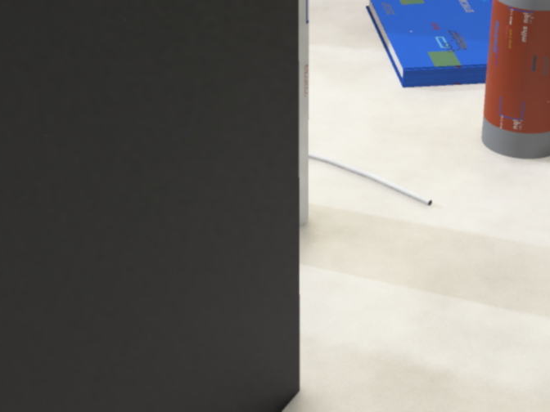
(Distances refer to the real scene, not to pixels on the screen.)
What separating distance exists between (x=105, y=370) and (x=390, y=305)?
0.20 metres

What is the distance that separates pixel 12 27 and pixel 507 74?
1.263ft

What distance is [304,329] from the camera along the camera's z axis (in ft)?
1.60

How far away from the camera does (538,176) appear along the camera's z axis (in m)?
0.60

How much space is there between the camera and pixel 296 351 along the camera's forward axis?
44.0cm

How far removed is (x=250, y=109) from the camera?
363 millimetres

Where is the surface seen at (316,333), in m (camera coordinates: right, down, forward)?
(0.017, 0.053, 0.484)

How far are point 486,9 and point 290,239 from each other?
0.41 metres

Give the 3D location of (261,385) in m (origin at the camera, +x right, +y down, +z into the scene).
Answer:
(-0.005, 0.064, 0.419)

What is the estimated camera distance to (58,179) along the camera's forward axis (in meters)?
0.28

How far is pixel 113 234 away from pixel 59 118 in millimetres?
44

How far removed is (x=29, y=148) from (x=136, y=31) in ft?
0.15

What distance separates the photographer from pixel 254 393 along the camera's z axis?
1.362 ft

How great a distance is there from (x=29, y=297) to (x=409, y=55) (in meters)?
0.46

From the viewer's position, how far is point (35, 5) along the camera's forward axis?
0.860ft

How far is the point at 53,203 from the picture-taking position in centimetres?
28.6

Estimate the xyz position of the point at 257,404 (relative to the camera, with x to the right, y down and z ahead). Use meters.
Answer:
(-0.006, 0.071, 0.420)

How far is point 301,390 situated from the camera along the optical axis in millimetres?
452
